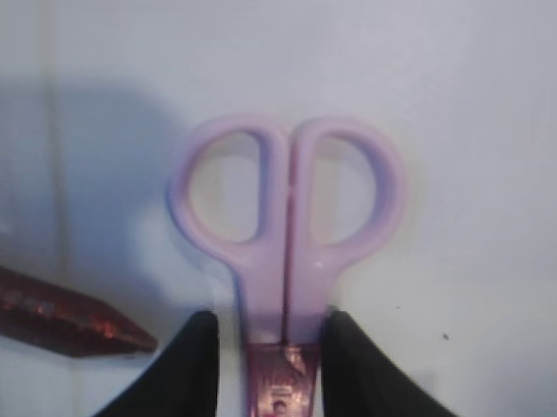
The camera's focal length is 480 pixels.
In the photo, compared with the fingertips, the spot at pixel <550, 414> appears lower.
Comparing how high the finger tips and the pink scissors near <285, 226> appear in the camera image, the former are lower.
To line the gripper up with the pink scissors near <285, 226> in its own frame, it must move 1.4 in up.
